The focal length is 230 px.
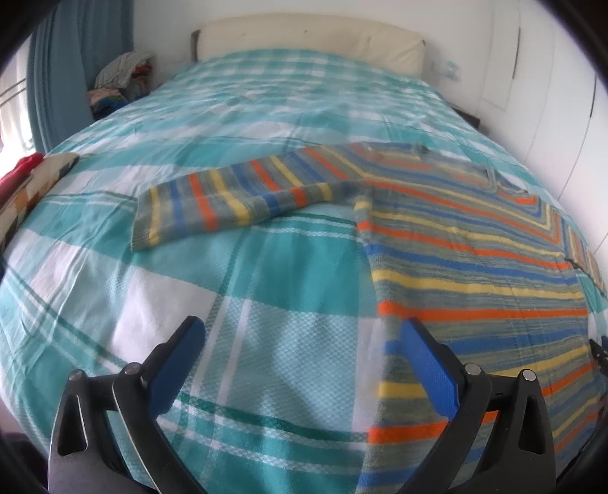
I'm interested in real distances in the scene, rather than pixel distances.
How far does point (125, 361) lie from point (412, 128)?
58.5 centimetres

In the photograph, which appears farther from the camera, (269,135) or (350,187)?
(269,135)

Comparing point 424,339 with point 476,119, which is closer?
point 424,339

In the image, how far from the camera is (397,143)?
34.3 centimetres

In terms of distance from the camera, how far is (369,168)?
28.5cm

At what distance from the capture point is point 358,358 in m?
0.129

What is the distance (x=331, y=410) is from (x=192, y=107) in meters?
0.740

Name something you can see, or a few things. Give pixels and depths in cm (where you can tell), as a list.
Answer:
- cream headboard [312,38]
- patterned cushion [34,189]
- small striped sweater [475,262]: 18.0 cm

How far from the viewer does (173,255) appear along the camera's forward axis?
0.573ft

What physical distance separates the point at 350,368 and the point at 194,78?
1.660 meters

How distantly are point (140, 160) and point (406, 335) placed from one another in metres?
0.414

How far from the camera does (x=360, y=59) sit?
1108mm

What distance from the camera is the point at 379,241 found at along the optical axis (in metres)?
0.187

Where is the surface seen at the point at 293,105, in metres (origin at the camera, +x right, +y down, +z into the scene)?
(-0.020, -0.371, 0.516)

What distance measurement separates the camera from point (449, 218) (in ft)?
0.738

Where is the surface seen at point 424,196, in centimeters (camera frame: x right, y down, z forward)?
(14.8, -6.6, 24.9)

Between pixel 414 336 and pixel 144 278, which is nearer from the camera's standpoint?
pixel 414 336

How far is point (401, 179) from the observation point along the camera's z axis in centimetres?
27.3
